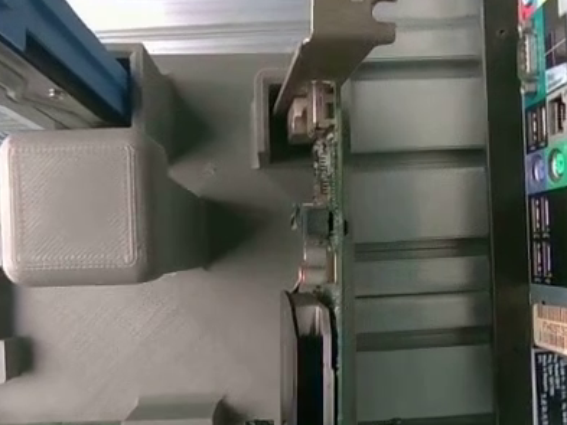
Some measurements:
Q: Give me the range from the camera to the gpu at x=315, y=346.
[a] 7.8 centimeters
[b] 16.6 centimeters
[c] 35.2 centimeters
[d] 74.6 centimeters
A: [b]
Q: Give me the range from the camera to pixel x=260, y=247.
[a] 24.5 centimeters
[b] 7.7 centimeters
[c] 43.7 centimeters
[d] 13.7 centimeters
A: [a]
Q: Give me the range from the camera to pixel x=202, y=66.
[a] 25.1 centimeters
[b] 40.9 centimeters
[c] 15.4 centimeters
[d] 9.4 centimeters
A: [a]
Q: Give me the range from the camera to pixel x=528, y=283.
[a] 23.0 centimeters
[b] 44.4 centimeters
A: [a]
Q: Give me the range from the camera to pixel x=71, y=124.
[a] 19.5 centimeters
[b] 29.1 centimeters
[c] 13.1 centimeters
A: [a]
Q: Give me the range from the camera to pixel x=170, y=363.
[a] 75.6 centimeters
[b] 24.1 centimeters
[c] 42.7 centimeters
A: [b]
